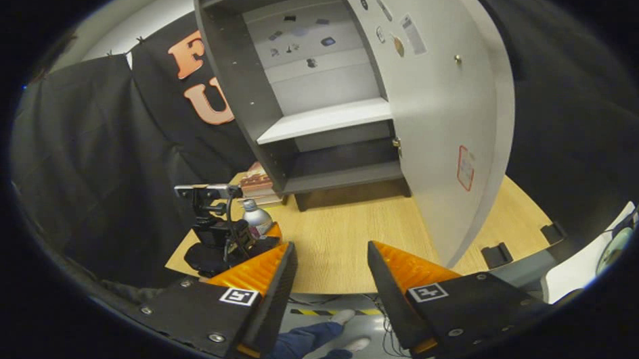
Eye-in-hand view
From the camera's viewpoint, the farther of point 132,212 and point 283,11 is point 132,212.
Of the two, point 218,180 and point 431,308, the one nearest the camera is point 431,308.
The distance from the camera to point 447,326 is 5.0 centimetres.
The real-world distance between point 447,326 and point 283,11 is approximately 107.5 centimetres.
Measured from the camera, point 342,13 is 67.5 centimetres away.
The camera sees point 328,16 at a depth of 68.9 centimetres.
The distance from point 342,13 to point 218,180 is 134.7 centimetres.
